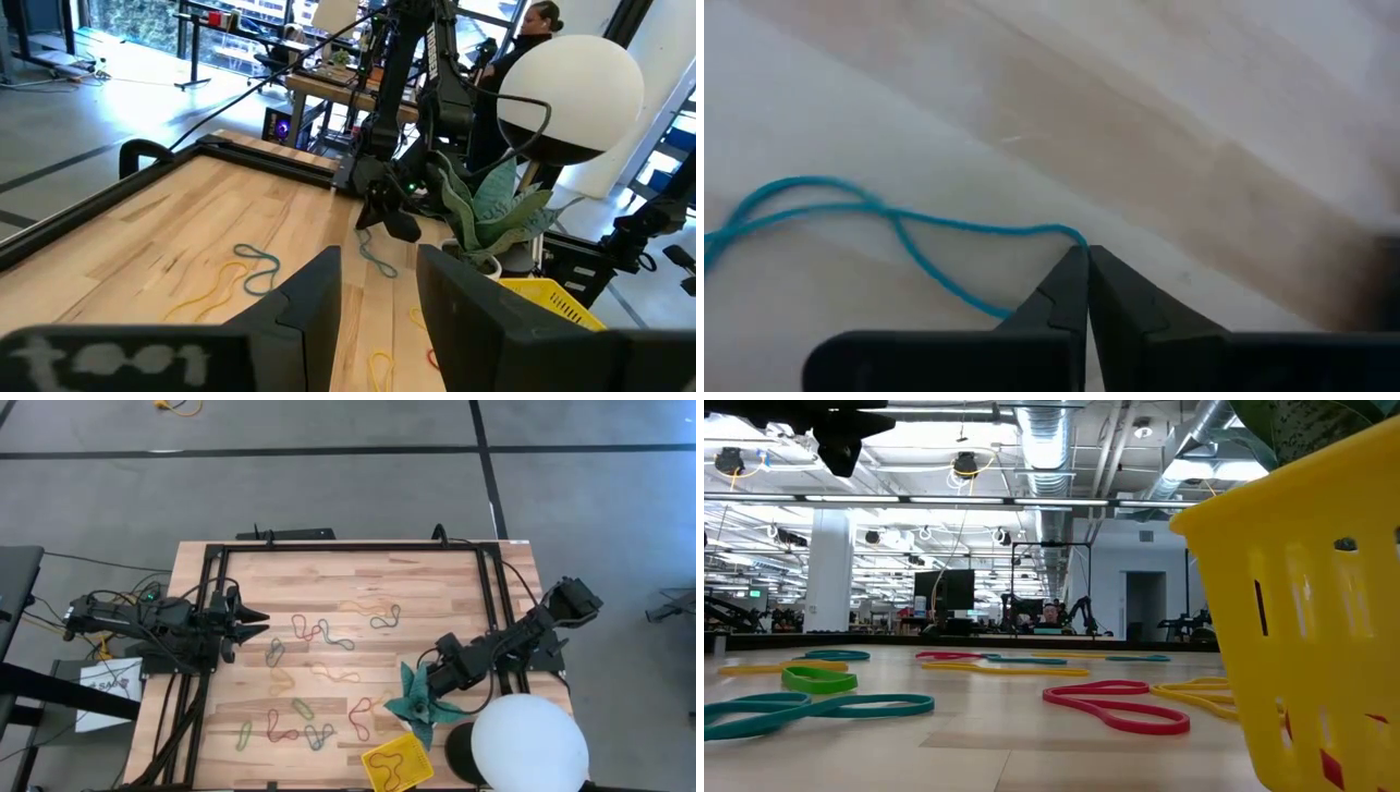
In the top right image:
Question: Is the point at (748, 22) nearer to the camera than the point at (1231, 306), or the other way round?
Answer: point at (748, 22)

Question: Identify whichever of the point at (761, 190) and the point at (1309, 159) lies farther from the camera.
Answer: point at (1309, 159)

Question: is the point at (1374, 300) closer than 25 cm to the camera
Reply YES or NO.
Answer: YES

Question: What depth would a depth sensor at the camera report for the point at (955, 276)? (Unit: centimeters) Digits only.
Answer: 10.7

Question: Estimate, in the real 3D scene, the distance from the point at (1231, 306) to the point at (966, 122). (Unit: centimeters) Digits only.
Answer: 11.4

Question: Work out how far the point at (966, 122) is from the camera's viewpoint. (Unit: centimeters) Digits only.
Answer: 10.7

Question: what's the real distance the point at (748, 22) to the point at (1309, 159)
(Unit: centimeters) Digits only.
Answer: 19.0

